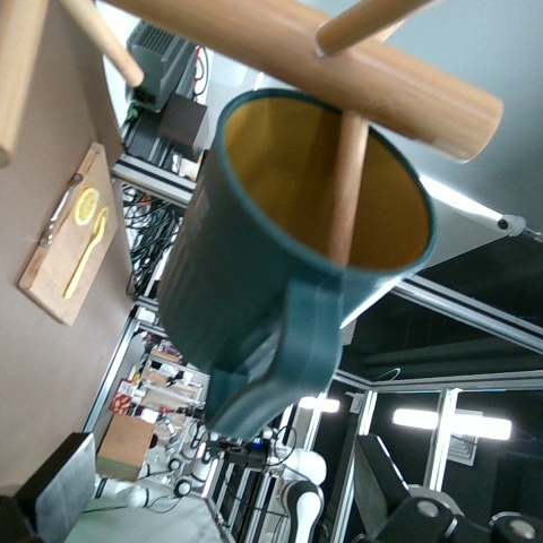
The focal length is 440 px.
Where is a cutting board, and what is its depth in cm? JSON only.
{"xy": [49, 272], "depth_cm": 62.6}
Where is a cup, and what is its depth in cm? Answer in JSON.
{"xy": [255, 302], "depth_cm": 14.6}
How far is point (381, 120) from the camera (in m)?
0.152
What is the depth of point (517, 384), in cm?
125.7
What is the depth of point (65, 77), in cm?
48.1
